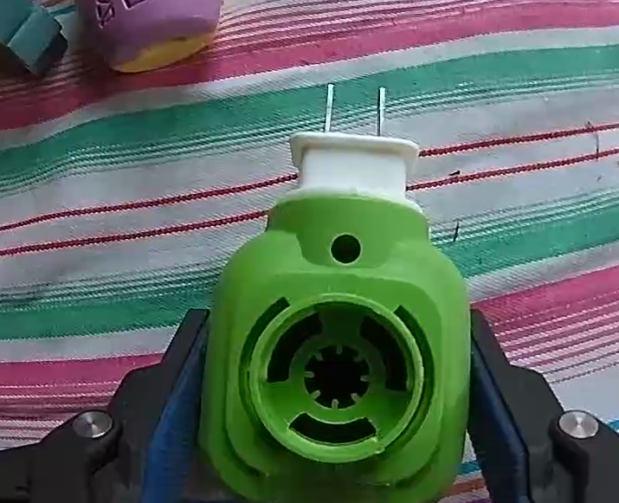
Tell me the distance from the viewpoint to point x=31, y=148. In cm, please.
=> 13.9 centimetres
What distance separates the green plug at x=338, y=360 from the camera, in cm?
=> 9.0 centimetres
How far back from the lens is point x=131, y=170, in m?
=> 0.135 metres
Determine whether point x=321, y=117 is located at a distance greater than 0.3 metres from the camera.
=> no
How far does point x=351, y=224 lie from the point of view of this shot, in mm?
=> 95 millimetres
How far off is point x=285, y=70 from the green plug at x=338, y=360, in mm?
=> 82 millimetres
